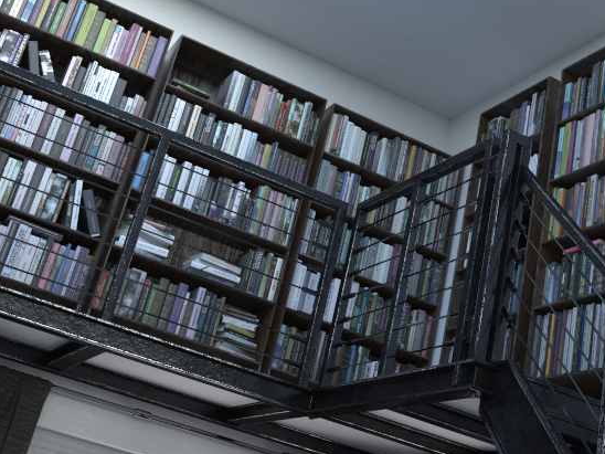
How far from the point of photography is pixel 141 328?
15.0 ft

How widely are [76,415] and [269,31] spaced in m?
2.27

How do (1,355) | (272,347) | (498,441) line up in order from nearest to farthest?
(498,441) < (1,355) < (272,347)

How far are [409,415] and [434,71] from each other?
92.5 inches

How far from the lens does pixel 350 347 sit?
5.00m

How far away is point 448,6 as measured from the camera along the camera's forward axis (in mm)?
4794

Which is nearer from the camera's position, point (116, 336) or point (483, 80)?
point (116, 336)

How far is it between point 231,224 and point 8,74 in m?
1.41

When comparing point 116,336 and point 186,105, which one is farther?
point 186,105

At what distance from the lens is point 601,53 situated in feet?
13.8

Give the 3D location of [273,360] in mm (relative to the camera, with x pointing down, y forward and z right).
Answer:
(629, 4762, -137)

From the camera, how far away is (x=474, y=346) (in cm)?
312

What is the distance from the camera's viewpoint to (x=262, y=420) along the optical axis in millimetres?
4521

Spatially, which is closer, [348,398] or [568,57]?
[348,398]

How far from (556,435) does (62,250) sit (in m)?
2.49

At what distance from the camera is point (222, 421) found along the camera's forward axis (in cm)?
479

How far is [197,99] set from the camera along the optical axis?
4.89 m

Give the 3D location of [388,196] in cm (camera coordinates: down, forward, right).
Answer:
(-13, 408, 36)

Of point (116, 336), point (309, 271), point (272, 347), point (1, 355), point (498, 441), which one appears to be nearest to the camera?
point (498, 441)

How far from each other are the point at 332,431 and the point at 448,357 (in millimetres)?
680

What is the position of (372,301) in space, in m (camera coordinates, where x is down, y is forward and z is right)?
(0.38, 5.09, 0.36)

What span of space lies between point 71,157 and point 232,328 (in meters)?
1.10

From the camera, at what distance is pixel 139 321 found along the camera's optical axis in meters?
4.50
